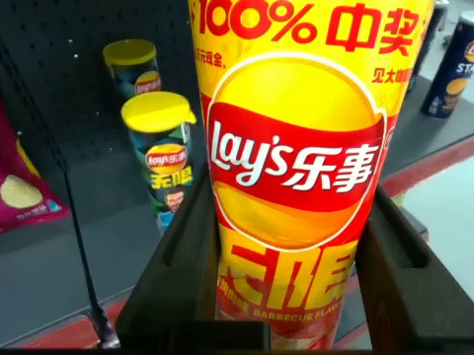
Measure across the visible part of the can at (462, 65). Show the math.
Actual span ~ 6.4 cm
Edge pixels: (444, 56), (473, 71)
Span in the image = sqrt((473 - 444)**2 + (71 - 56)**2) = 33 px
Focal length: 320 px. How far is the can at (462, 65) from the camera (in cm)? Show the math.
Distance = focal length * actual span / span in the image = 320 * 6.4 / 33 = 62.1 cm
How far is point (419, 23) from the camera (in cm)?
6.7
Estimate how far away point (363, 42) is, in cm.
6.5
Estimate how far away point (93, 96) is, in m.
0.524
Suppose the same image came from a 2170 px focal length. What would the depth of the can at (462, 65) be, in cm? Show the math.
Distance = focal length * actual span / span in the image = 2170 * 6.4 / 33 = 420.8 cm
